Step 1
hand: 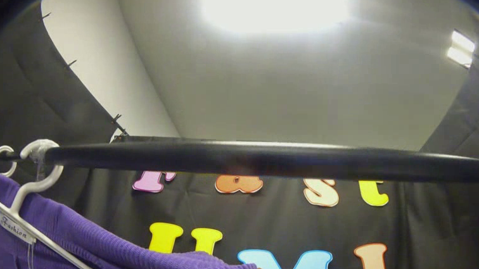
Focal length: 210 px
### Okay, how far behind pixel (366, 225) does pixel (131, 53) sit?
1.29 meters

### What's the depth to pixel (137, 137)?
1.26 meters

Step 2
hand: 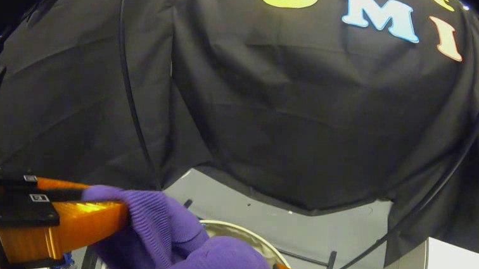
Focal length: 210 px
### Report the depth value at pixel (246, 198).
1.31 meters

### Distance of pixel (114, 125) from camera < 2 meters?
yep

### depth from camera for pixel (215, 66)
0.97 meters

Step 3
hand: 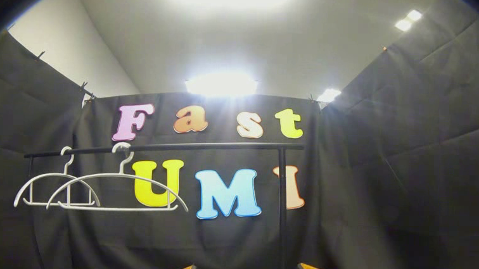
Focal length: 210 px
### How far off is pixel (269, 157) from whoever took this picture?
1.22 meters

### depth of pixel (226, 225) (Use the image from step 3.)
0.94 meters

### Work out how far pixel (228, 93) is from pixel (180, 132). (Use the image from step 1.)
1.21 meters

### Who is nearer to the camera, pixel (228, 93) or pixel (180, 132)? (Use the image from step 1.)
pixel (228, 93)

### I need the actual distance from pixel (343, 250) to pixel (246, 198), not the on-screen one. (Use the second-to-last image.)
0.75 meters

